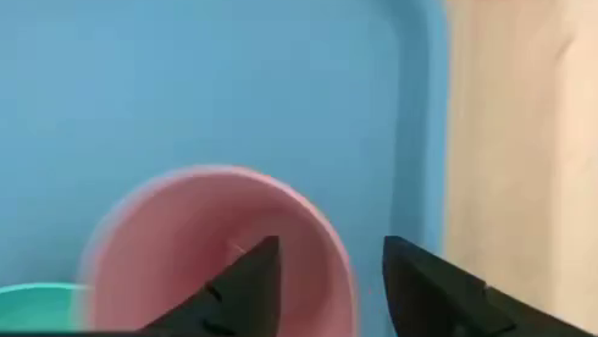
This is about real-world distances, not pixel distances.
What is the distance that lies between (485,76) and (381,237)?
0.342 feet

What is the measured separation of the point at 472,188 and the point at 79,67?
0.241 m

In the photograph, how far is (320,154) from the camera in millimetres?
223

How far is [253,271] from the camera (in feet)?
0.262

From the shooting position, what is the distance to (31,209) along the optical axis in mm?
237

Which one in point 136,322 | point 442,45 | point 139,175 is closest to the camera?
point 136,322

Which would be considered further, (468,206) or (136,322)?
(468,206)

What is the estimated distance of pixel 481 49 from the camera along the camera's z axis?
221mm

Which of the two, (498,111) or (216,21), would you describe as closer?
(498,111)

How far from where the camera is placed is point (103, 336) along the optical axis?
1.40 inches

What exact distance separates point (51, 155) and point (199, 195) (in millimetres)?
158

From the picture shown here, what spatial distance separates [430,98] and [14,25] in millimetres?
258

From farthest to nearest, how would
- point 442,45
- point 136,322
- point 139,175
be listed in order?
point 139,175, point 442,45, point 136,322

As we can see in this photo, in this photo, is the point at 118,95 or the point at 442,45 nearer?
the point at 442,45

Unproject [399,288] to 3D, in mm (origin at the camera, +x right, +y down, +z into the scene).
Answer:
(23, 27, 89)

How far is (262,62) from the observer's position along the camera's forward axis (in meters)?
0.232

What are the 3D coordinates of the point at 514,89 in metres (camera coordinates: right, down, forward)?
(0.116, -0.042, 0.216)

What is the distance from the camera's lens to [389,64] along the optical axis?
0.735 ft

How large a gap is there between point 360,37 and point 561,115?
11.5cm

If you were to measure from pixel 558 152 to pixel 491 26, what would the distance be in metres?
0.077

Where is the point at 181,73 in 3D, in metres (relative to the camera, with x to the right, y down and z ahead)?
(-0.070, -0.056, 0.237)

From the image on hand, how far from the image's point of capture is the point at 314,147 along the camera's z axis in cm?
22.4

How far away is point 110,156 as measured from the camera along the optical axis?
23.5 centimetres
